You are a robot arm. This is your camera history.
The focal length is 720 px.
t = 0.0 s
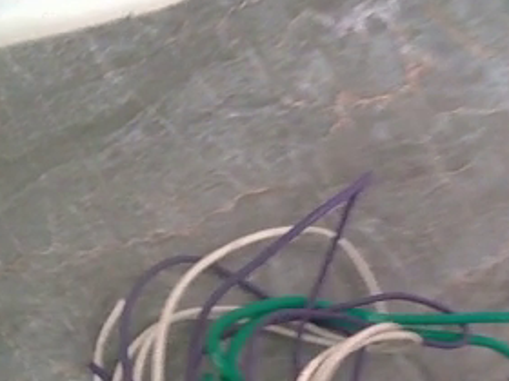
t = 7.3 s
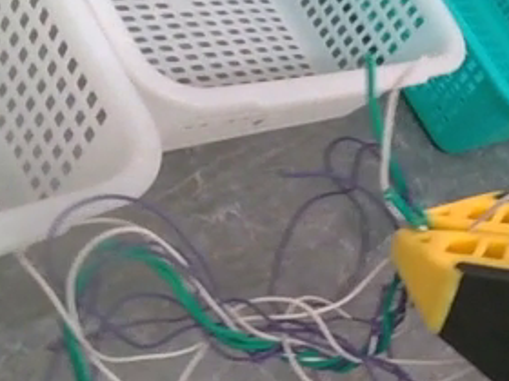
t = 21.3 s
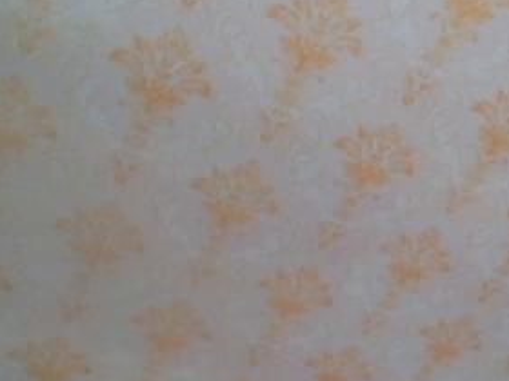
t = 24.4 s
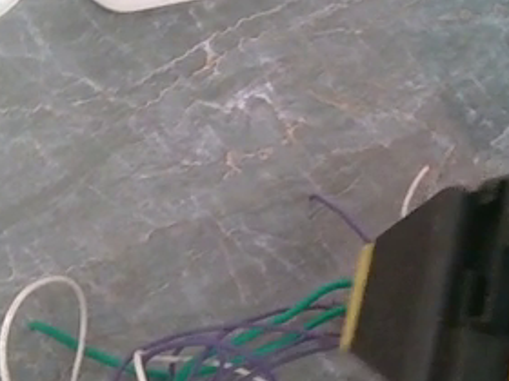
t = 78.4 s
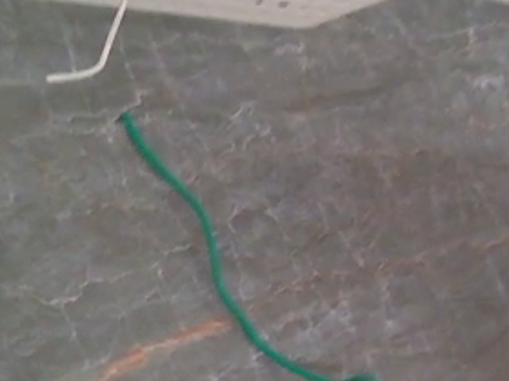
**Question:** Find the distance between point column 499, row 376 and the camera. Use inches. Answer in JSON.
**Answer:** {"result_in": 13.3}

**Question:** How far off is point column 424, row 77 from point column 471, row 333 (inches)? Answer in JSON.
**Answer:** {"result_in": 5.4}

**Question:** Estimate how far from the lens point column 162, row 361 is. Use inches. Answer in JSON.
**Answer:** {"result_in": 10.4}

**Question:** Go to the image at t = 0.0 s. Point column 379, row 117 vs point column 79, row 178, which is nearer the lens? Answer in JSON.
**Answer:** {"result": "point column 79, row 178"}

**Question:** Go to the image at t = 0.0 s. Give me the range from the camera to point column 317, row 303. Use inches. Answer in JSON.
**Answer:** {"result_in": 8.0}

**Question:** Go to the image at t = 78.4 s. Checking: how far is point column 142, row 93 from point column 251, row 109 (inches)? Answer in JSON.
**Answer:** {"result_in": 1.9}

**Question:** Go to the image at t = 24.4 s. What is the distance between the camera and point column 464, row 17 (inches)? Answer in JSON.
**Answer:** {"result_in": 14.7}

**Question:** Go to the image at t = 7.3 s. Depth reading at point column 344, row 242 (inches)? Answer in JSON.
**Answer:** {"result_in": 19.8}

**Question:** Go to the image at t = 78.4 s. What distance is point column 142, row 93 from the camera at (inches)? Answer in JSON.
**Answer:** {"result_in": 11.7}

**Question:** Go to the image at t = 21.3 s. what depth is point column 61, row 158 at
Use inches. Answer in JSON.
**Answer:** {"result_in": 17.9}

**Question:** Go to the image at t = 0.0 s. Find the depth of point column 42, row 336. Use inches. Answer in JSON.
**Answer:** {"result_in": 6.8}

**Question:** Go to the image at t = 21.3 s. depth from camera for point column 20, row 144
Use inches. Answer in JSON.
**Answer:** {"result_in": 17.6}

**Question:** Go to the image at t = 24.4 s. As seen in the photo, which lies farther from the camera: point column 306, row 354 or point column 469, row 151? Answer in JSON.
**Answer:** {"result": "point column 469, row 151"}

